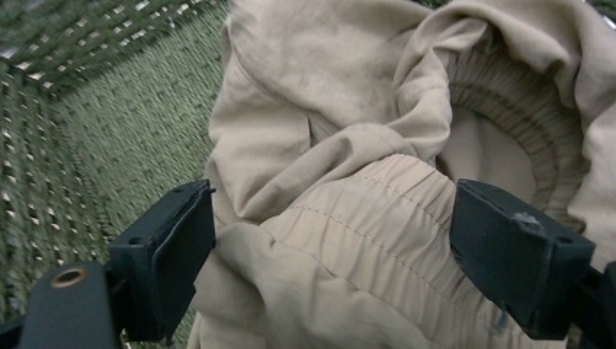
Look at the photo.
how far is the surface at <87, 135> from the surface at <63, 134> in real life
In centimeters, please.
Answer: Estimated: 2.1 cm.
distance camera the surface at <87, 135>
In centimeters, please.
Answer: I'd say 24.5 cm.
I'd like the distance from the camera to the surface at <86, 13>. In centimeters, please.
Answer: About 23.6 cm from the camera.
depth of the surface at <209, 54>
In centimeters, please.
Answer: I'd say 25.8 cm.
I'd like to know the distance between the surface at <100, 213> and the surface at <209, 54>. In centimeters, please.
Answer: I get 14.8 cm.
Give the depth of the surface at <84, 205> relative to the camera. In centimeters, please.
Answer: 22.6 cm.
how far is it the surface at <84, 205> to the surface at <86, 13>
In centimeters, please.
Answer: My estimate is 14.4 cm.
Can you tell how far the surface at <63, 134> is from the camera, in centimeters?
Answer: Looks like 24.7 cm.
